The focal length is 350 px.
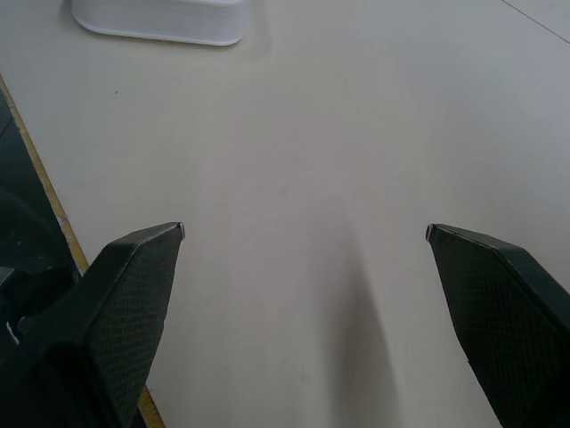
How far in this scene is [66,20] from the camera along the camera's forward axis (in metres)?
0.182

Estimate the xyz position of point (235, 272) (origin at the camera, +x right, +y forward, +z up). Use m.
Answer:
(-0.016, 0.124, -0.021)

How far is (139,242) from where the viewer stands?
0.074 metres

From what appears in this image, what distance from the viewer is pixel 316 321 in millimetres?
120

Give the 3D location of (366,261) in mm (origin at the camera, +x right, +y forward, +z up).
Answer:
(34, 137, -19)

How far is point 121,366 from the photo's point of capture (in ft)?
0.203

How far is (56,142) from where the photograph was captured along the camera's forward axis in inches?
5.47

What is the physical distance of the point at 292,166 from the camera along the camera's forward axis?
0.160 m

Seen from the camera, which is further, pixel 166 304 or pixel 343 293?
pixel 343 293

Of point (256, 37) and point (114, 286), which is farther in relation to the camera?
point (256, 37)

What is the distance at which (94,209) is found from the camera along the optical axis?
0.124m

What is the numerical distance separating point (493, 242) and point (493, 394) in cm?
3.1

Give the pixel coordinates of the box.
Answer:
(160, 20)

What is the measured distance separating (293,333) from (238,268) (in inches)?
1.14

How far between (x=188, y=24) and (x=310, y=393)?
0.601 ft

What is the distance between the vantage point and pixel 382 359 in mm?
116

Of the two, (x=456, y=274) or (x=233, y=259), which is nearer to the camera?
(x=456, y=274)

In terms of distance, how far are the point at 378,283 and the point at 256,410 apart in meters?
0.062
